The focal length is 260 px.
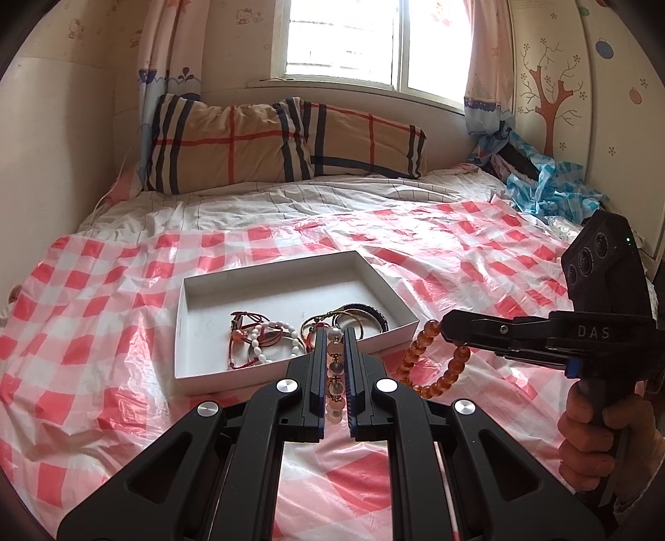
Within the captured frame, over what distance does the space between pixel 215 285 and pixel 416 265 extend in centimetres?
34.0

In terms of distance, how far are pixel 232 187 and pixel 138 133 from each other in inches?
22.36

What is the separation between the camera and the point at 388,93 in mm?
1015

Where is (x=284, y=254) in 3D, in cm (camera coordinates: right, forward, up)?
(-9.2, 50.2, 3.3)

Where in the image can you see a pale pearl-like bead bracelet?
(335, 376)

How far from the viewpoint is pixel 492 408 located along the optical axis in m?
0.207

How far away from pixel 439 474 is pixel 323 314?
29.8 cm

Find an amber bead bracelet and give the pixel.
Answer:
(432, 366)

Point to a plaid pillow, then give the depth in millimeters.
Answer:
(266, 142), 825 millimeters

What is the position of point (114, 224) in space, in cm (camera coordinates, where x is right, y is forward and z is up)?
(-65.9, 56.2, 14.1)

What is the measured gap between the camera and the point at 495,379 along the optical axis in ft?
0.754

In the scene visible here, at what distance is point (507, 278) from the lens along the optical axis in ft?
1.368

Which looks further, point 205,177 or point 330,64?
point 330,64

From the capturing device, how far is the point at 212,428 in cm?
5.7

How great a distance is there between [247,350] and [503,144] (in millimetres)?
1640

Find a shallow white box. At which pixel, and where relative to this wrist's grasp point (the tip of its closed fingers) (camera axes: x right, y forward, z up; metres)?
(216, 376), offset (-0.114, 0.092, -0.070)

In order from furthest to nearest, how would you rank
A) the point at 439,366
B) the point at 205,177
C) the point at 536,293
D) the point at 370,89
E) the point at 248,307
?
1. the point at 370,89
2. the point at 205,177
3. the point at 536,293
4. the point at 248,307
5. the point at 439,366

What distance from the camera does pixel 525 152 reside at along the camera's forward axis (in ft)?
3.383

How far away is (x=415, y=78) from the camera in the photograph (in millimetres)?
1098

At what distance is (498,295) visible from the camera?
0.366 meters

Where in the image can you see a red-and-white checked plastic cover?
[104,324]

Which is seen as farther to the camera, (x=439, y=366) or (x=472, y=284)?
(x=472, y=284)
